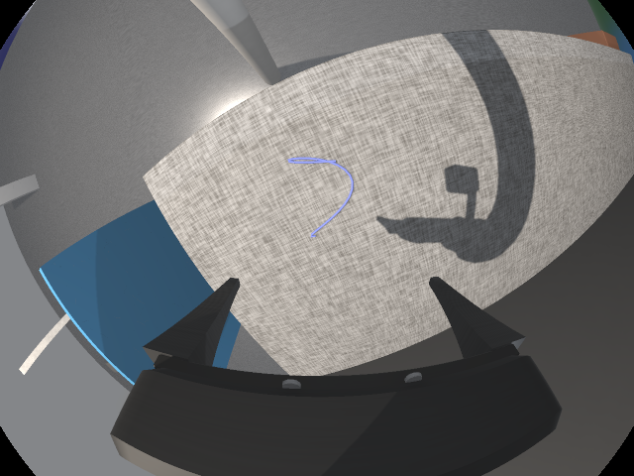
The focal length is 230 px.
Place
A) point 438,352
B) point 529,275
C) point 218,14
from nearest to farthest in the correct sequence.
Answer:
point 218,14, point 529,275, point 438,352

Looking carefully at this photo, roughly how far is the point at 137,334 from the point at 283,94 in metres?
0.582

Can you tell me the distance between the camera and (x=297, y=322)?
15.80 inches

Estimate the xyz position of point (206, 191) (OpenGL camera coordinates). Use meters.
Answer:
(-0.161, 0.067, -0.303)

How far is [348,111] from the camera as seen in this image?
264 mm

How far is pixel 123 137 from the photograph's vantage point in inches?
39.78

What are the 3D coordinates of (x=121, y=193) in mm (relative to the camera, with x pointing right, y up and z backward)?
(-1355, 305, -1160)

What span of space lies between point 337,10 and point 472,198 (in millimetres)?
1253

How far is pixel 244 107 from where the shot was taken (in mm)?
258

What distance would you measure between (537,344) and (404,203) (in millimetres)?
529

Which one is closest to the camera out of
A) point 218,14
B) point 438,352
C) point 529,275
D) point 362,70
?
point 362,70

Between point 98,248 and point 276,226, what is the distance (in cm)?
46.7

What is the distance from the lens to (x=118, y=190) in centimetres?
115.0

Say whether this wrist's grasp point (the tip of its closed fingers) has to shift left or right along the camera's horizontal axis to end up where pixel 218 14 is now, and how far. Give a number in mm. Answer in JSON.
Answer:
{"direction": "left", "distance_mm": 223}

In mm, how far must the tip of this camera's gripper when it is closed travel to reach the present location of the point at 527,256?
522

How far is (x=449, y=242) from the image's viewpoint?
341mm

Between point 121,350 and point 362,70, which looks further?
point 121,350

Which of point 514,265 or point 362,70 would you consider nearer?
point 362,70

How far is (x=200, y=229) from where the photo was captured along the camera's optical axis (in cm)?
32.6

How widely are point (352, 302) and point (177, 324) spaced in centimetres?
33.9

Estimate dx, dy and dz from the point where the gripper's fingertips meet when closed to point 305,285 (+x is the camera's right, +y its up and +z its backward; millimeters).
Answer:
(-29, -53, -252)

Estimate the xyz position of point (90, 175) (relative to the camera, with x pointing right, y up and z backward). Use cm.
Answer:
(-171.3, 47.6, -108.0)

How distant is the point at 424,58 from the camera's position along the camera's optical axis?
0.744 feet

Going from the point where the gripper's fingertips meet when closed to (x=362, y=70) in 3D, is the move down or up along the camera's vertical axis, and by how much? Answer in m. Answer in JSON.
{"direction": "up", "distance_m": 0.241}

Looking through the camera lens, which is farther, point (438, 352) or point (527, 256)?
point (438, 352)

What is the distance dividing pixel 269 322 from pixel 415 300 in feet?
0.899

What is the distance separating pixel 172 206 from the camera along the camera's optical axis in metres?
0.309
